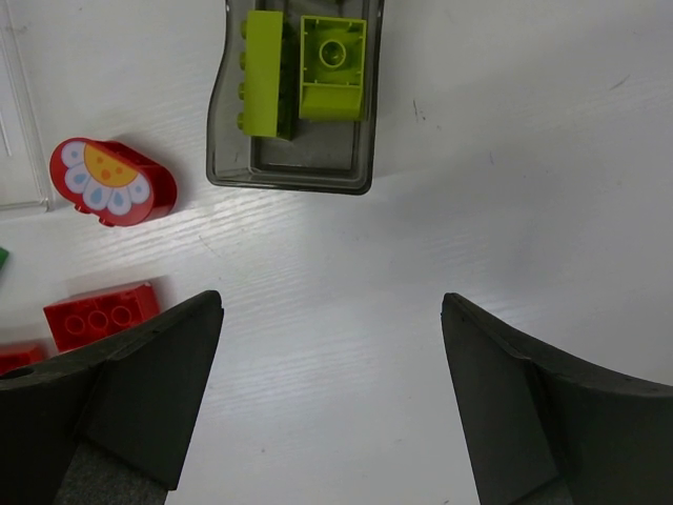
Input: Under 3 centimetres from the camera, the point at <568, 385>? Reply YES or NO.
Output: NO
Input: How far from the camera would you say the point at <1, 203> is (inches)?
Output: 10.6 inches
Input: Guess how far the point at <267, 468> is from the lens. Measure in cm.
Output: 30.3 centimetres
